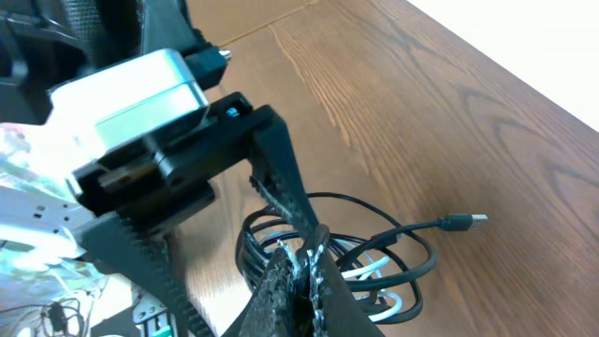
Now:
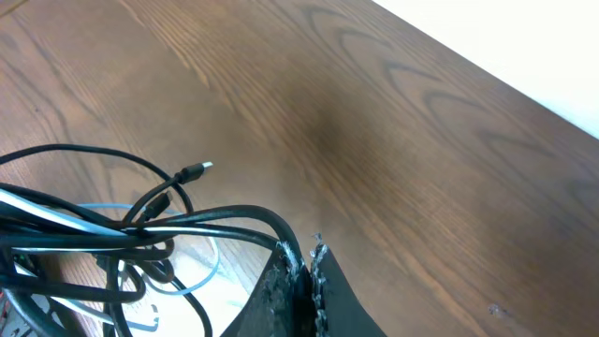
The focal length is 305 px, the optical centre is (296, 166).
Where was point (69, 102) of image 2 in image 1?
hidden
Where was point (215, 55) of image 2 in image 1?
[361, 118]
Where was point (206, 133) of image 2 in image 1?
[337, 188]
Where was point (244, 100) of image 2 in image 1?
[381, 167]
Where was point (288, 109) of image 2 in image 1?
[425, 186]
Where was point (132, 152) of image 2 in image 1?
hidden
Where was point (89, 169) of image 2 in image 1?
[228, 192]
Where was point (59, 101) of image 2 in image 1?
hidden
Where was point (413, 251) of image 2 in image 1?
out of view
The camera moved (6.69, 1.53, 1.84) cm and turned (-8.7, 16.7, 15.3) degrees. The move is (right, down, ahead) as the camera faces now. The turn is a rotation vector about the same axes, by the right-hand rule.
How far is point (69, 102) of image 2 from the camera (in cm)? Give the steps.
Match in image 1: hidden, so can't triangulate
Depth ≈ 57.9 cm
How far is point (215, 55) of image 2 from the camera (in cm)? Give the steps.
Match in image 1: (361, 118)
Lens distortion: small
Corrected for the turn = (361, 118) rotated by (8.7, -16.7, -15.3) degrees = (251, 66)
Shift in x = 251 - 215 = 36 px
Pixels from centre = 251 - 296 = -45 px
Depth = (focal length * move right - pixels from centre * move ahead) / shift = (305 * 6.69 - (-45) * 1.84) / 36 = (2040.45 - (-82.8)) / 36 = 2123.25 / 36 = 59.0 cm
